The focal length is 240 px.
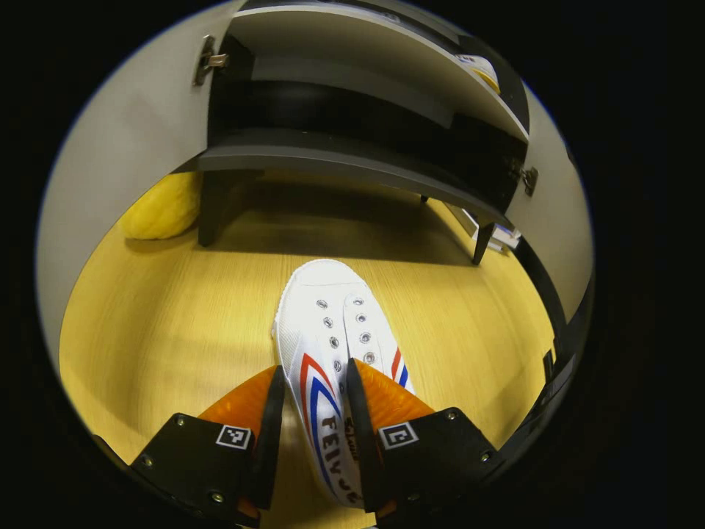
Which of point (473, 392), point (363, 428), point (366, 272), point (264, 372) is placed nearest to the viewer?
point (363, 428)

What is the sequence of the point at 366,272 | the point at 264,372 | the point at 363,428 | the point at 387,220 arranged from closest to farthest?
1. the point at 363,428
2. the point at 264,372
3. the point at 366,272
4. the point at 387,220

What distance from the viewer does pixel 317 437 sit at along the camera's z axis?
0.305 feet

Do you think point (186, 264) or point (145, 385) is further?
point (186, 264)

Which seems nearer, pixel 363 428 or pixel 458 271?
pixel 363 428

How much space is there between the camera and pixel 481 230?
32.6 centimetres

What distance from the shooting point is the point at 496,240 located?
1.436 feet

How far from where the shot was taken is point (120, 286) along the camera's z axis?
144 mm

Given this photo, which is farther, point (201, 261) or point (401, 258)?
point (401, 258)

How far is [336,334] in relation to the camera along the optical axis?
0.145m

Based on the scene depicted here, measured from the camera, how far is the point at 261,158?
146 millimetres

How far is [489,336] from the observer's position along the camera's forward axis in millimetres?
240

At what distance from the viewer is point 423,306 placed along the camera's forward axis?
0.798 feet

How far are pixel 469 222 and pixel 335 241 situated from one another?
1.028 ft

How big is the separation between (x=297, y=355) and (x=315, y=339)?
0.050 ft

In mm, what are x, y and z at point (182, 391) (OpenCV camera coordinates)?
(-115, 103, 109)

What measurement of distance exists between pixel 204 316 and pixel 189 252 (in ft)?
0.308

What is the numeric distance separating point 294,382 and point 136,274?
0.201 meters

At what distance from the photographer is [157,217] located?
0.557ft

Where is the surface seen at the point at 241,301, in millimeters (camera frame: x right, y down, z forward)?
(-96, 37, 186)

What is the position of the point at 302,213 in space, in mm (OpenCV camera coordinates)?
(-69, -83, 322)

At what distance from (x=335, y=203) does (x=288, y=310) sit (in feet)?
0.876

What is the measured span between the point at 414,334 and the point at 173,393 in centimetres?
21.2
